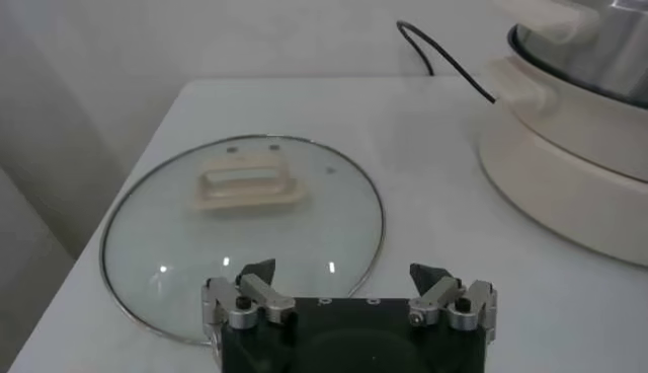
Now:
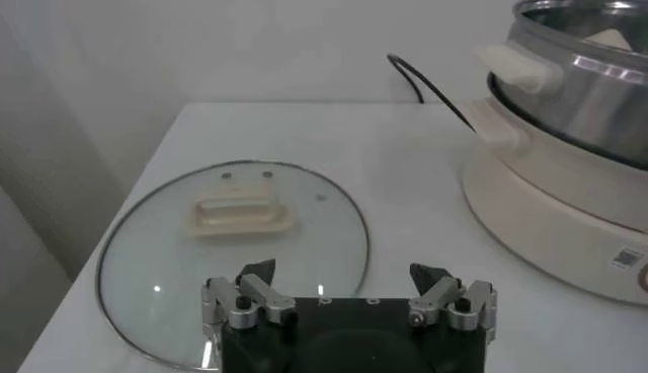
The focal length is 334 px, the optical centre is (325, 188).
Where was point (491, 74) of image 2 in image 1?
[513, 31]
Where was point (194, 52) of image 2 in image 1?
[194, 25]
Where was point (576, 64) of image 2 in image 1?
[614, 6]
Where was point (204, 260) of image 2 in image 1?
[211, 235]
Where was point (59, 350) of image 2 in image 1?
[64, 327]
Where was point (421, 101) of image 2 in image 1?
[432, 74]
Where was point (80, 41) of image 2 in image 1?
[75, 16]
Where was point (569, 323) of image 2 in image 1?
[599, 293]
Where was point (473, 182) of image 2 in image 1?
[491, 151]
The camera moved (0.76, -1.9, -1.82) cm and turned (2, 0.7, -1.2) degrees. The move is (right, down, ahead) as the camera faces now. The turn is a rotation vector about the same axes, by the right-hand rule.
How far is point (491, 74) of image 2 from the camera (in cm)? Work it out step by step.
Same point in image 1: (513, 31)
Lens distortion: small
Corrected for the turn = (513, 31) rotated by (-2, -0.7, 1.2) degrees = (508, 50)
Parallax in y = 50 - 74 = -24 px
Pixels from centre = 50 - 188 = -138 px
Depth = (focal length * move down - pixels from centre * move ahead) / parallax = (334 * (-1.9) - (-138) * (-1.82)) / (-24) = (-634.6 - 251.16) / (-24) = -885.76 / (-24) = 36.9 cm
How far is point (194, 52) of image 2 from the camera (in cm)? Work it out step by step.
Same point in image 1: (194, 25)
Lens distortion: small
Corrected for the turn = (194, 25) rotated by (-2, -0.7, 1.2) degrees = (195, 36)
Parallax in y = 36 - 52 = -16 px
Pixels from centre = 36 - 188 = -152 px
Depth = (focal length * move down - pixels from centre * move ahead) / parallax = (334 * (-1.9) - (-152) * (-1.82)) / (-16) = (-634.6 - 276.64) / (-16) = -911.24 / (-16) = 57.0 cm
